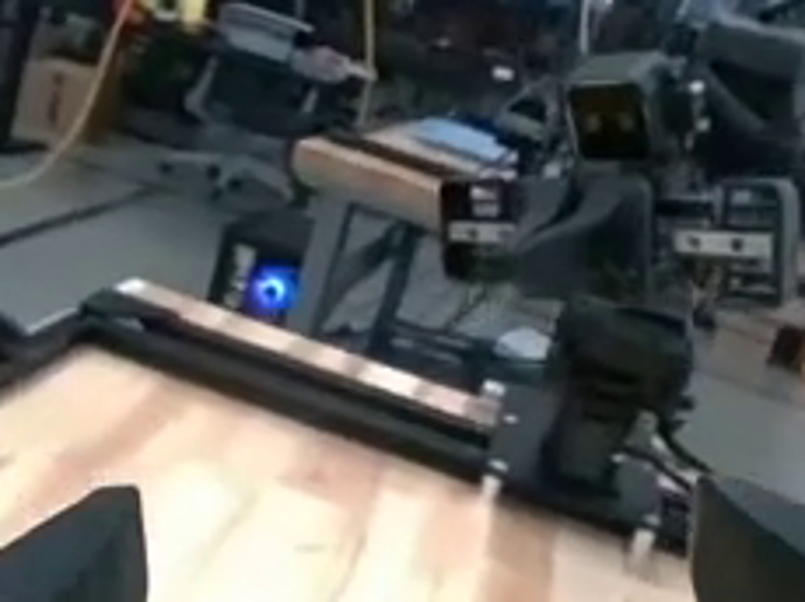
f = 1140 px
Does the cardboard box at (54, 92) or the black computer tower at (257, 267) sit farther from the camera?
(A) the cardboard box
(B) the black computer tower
(A) the cardboard box
